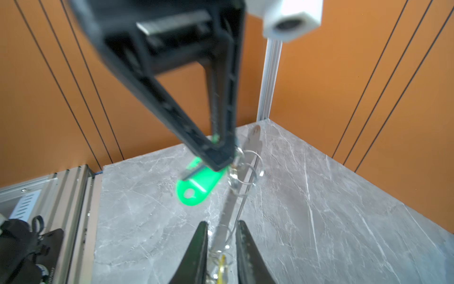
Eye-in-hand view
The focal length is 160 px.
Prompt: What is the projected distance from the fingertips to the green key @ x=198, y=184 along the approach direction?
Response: 0.5 inches.

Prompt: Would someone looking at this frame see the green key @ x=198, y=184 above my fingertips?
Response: Yes.

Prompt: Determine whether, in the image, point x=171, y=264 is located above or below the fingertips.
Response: Below.

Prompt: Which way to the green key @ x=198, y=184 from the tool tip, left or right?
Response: Left.

